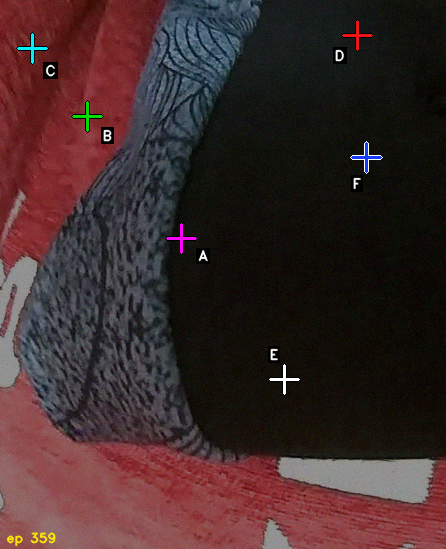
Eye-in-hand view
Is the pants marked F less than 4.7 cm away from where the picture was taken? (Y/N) N
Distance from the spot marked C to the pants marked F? Around 18.9 cm
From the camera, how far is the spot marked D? Around 13.0 cm
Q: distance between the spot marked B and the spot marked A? Around 14.9 cm
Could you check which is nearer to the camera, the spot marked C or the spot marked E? The spot marked E
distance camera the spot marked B Around 23.4 cm
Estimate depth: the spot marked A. Around 11.5 cm
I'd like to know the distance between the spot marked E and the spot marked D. Around 9.8 cm
